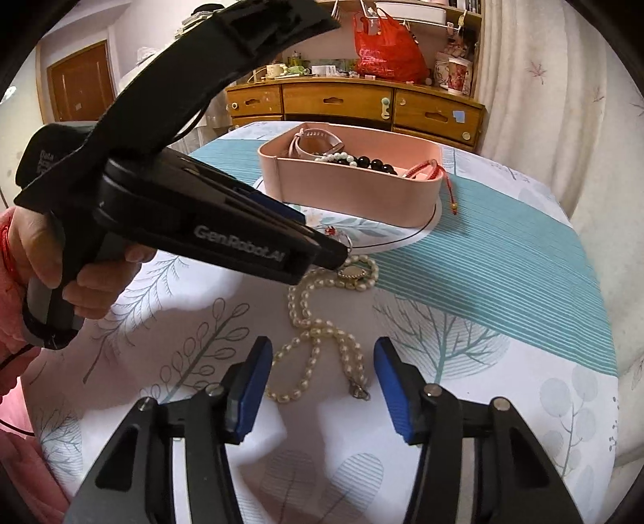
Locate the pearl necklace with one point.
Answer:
(318, 343)

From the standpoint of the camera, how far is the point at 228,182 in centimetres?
14.1

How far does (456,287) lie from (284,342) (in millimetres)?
124

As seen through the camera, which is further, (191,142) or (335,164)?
(191,142)

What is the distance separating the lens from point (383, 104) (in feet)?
2.512

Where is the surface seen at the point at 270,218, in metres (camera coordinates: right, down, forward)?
(-0.020, -0.022, 0.091)

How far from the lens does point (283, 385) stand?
121 mm

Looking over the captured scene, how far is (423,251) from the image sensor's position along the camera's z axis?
7.18 inches

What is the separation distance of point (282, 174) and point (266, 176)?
2.1 cm

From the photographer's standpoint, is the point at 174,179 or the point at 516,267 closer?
the point at 174,179

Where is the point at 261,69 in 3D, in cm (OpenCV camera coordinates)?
(-36.0, -120.2, 102.0)

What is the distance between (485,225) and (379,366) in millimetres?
195

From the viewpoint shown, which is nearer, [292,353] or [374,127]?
[292,353]

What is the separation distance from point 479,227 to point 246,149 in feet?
1.169

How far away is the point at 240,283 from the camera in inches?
6.59

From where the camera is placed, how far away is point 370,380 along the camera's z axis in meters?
0.121

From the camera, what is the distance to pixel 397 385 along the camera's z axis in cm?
8.0

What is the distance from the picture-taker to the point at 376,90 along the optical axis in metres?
0.735
